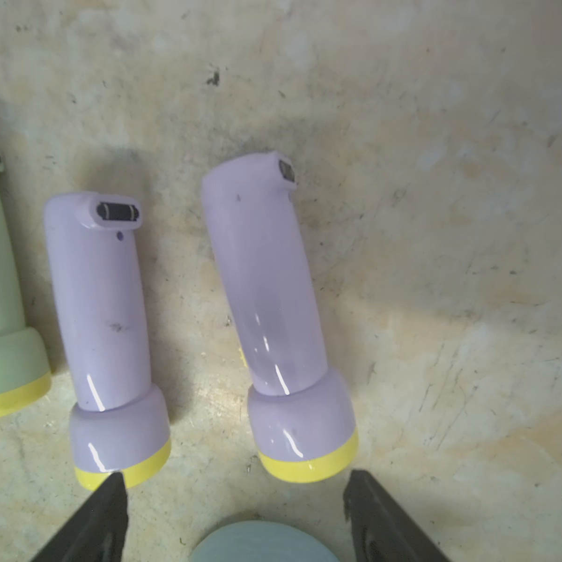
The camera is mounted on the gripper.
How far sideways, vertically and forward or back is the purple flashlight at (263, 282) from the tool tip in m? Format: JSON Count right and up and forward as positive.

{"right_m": 0.008, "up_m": 0.039, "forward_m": 0.048}

